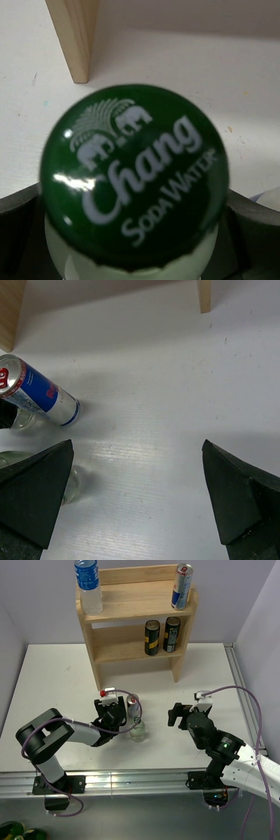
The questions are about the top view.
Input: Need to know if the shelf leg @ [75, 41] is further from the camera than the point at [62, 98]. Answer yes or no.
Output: no
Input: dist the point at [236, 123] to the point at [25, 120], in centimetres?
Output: I'd say 20.4 centimetres.
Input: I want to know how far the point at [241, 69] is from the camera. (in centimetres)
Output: 25.4 centimetres, roughly.
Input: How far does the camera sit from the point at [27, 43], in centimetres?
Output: Maybe 25.3 centimetres.
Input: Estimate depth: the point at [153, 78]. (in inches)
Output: 9.6 inches or so.
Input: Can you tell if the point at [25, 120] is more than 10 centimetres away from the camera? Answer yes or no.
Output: yes
